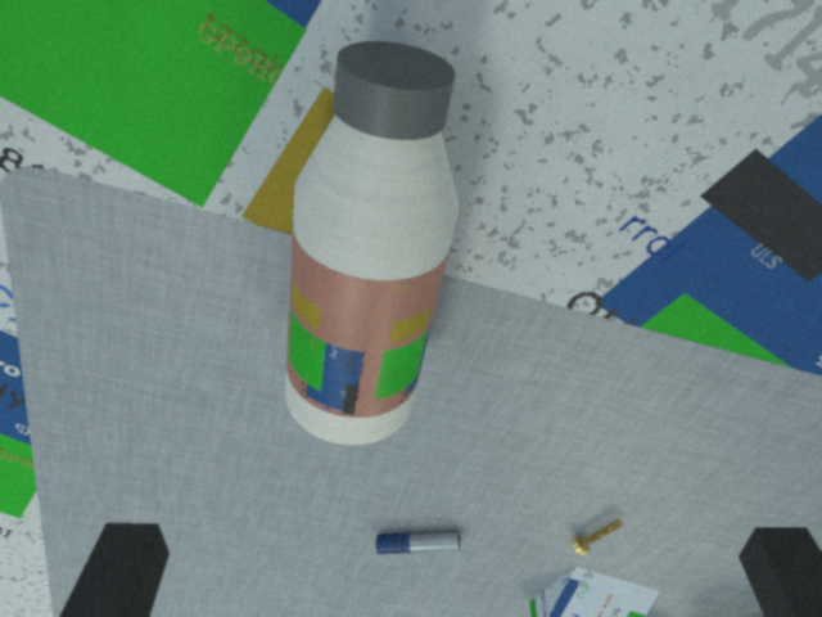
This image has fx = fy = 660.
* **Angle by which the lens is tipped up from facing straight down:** 41°
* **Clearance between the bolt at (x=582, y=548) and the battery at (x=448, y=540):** 5.7cm
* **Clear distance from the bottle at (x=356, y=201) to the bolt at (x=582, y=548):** 15.0cm
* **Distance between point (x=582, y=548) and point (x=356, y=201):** 25.3cm
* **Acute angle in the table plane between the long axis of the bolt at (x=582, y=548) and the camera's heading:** 33°
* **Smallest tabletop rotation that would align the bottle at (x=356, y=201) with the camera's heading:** 6°
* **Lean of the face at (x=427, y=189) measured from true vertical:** 42°
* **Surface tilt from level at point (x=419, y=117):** 29°
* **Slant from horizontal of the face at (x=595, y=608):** 26°
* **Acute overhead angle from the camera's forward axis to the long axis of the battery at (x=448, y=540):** 79°
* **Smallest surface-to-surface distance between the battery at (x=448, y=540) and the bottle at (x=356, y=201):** 12.8cm
